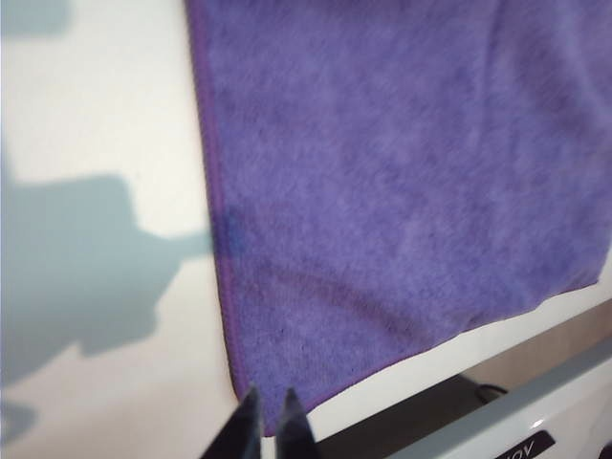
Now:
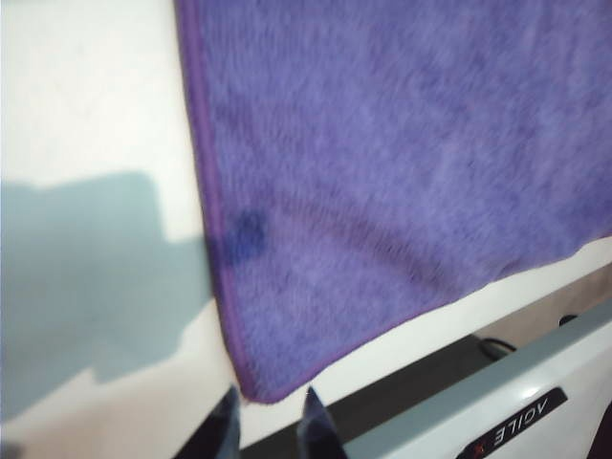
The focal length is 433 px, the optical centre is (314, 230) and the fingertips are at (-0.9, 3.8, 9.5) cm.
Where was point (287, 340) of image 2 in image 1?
[283, 382]
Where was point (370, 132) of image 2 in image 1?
[345, 217]
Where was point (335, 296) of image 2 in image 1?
[322, 346]
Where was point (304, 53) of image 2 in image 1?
[292, 167]
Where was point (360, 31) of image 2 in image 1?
[335, 146]
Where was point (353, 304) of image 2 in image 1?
[338, 352]
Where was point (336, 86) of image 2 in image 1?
[317, 186]
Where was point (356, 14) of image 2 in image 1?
[331, 136]
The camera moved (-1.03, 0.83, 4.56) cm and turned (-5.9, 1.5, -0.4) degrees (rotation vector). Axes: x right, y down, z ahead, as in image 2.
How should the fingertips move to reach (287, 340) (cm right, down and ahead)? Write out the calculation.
Same point in image 1: (283, 382)
Lens distortion: small
Without the rotation = (283, 382) rotated by (5.9, -1.5, 0.4) degrees = (272, 334)
Parallax in x = 272 − 287 = -15 px
Pixels from centre = 272 − 314 = -42 px
Depth = (focal length × move right − pixels from centre × move ahead) ÷ parallax = (433 × (-1.03) − (-42) × 4.56) ÷ (-15) = (-445.99 − (-191.52)) ÷ (-15) = -254.47 ÷ (-15) = 17.0 cm
Right of the camera = (x − centre x) × depth ÷ focal length = (287 − 314) × 17.0 ÷ 433 = -1.1 cm
Down from the camera = (y − centre y) × depth ÷ focal length = (340 − 230) × 17.0 ÷ 433 = 4.3 cm
From the fingertips = (right, down, depth) − fingertips = (-1.1, 4.3, 17.0) − (-0.9, 3.8, 9.5) = (-0.2, 0.5, 7.5) cm
Would the fingertips close on that exact spot? no
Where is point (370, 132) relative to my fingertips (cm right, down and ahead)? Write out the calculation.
Same point in image 1: (345, 217)
Lens distortion: small
Without the rotation = (345, 217) rotated by (5.9, -1.5, 0.4) degrees = (334, 172)
Parallax in y = 172 − 132 = 40 px
Pixels from centre = 172 − 230 = -58 px
Depth = (focal length × move down − pixels from centre × move ahead) ÷ parallax = (433 × 0.83 − (-58) × 4.56) ÷ 40 = (359.39 − (-264.48)) ÷ 40 = 623.87 ÷ 40 = 15.6 cm
Right of the camera = (x − centre x) × depth ÷ focal length = (370 − 314) × 15.6 ÷ 433 = 2.0 cm
Down from the camera = (y − centre y) × depth ÷ focal length = (132 − 230) × 15.6 ÷ 433 = -3.5 cm
From the fingertips = (right, down, depth) − fingertips = (2.0, -3.5, 15.6) − (-0.9, 3.8, 9.5) = (2.9, -7.3, 6.1) cm
Would the fingertips close on that exact spot? no
